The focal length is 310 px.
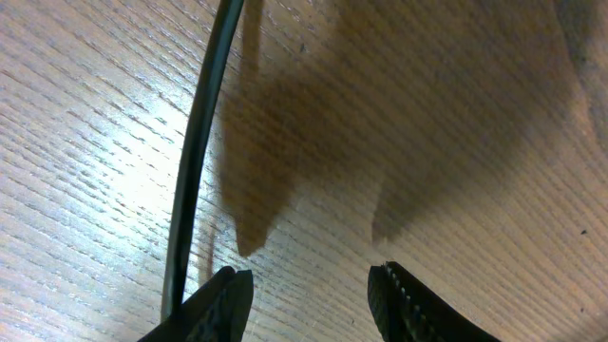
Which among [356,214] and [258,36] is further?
[356,214]

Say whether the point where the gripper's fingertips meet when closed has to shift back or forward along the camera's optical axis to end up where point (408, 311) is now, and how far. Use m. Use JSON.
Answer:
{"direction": "back", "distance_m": 0.025}

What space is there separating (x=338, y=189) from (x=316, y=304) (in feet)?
0.160

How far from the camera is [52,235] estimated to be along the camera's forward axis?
0.313 ft

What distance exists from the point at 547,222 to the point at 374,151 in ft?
0.251

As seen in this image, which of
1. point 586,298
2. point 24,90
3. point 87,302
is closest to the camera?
point 24,90

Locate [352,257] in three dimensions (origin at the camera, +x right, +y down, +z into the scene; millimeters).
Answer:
(17, 31, 111)

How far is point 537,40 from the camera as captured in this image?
0.089 m

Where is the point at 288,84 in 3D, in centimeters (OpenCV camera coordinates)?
(-0.5, -2.4, 8.6)

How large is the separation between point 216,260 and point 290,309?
0.115 feet

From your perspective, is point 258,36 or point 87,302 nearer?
point 258,36

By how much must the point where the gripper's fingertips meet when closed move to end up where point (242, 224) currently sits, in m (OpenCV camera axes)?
(-0.020, -0.016, 0.006)

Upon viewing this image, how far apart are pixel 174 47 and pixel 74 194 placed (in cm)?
5.4

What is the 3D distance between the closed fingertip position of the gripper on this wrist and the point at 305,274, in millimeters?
17

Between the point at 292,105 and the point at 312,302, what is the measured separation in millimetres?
74

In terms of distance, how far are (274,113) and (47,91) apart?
6.0 cm

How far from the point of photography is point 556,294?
13.0 cm

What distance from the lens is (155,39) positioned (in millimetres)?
79

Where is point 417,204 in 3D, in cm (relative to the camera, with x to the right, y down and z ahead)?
(3.8, 1.1, 10.6)

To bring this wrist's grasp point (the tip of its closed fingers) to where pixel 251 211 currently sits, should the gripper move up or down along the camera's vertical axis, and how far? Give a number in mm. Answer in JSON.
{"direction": "up", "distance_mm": 21}

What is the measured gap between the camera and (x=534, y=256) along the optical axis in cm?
12.1

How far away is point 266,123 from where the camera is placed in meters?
0.090

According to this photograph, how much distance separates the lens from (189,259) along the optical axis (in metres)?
0.104

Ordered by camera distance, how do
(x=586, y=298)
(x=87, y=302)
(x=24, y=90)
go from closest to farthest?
(x=24, y=90)
(x=87, y=302)
(x=586, y=298)

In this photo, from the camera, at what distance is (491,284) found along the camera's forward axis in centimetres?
12.4

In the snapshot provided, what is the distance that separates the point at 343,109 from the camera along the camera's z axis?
91mm

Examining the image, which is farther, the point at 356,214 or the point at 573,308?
the point at 573,308
